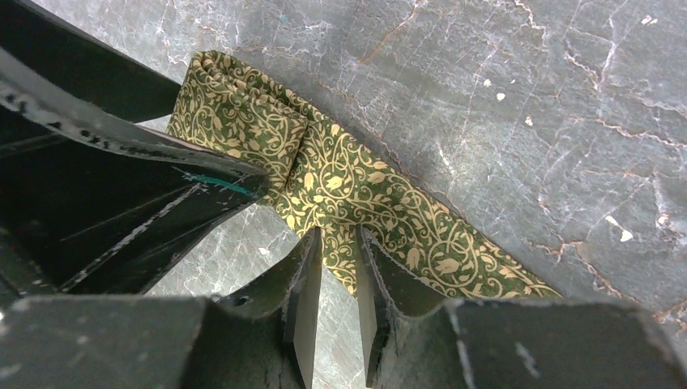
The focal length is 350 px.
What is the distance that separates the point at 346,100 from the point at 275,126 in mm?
36

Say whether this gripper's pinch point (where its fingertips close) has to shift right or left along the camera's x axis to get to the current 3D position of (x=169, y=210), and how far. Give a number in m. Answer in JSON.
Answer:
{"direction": "left", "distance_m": 0.055}

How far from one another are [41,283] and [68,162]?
1.18 inches

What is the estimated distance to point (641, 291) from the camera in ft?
0.352

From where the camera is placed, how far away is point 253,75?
15.7 cm

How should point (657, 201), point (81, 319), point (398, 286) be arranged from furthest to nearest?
point (657, 201), point (398, 286), point (81, 319)

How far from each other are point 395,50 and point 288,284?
0.110 meters

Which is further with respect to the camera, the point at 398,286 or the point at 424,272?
the point at 424,272

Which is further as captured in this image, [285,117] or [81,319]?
[285,117]

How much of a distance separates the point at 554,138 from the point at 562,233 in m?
0.032

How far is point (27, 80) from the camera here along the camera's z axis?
0.069 meters

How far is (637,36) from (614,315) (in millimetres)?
117

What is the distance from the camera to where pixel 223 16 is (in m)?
0.202

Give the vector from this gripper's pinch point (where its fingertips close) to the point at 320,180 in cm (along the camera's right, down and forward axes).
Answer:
(-0.8, -2.4, 0.6)

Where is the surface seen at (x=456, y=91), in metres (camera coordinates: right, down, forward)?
(0.045, -0.041, 0.136)

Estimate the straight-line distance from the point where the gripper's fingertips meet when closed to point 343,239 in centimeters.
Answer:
0.6

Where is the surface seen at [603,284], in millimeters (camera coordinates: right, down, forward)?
(85, 29, 112)

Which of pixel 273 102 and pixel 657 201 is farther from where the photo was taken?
pixel 273 102

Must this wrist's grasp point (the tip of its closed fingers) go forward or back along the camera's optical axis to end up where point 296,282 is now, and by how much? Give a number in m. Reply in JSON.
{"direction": "back", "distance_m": 0.062}

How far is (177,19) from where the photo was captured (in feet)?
0.732

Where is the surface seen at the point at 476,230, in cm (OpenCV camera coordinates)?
(5.0, 1.3, 12.9)

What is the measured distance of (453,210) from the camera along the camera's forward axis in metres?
0.136

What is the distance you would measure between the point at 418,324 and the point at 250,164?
104mm

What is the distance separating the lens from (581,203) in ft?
0.378

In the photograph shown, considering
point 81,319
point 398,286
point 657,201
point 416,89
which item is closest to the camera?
point 81,319

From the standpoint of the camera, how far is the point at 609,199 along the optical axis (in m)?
0.111

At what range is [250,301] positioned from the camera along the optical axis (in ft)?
0.240
